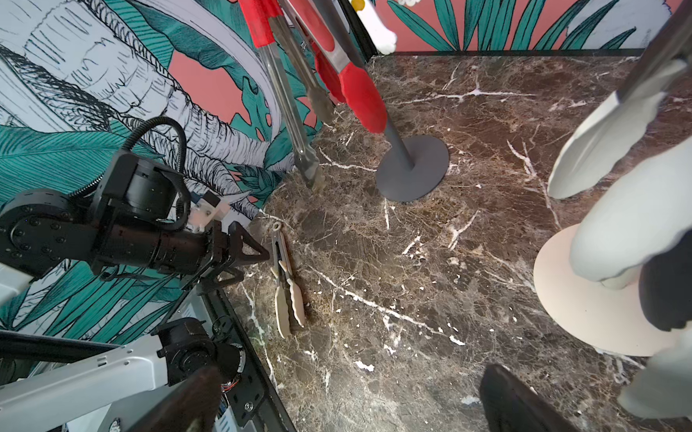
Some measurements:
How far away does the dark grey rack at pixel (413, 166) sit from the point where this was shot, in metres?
0.494
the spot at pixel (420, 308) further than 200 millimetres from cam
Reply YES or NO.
YES.
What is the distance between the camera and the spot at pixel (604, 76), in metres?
0.398
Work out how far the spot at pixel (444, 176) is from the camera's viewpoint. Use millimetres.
455
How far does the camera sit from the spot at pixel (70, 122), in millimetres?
469
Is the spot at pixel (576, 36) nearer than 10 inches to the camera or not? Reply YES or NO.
NO.
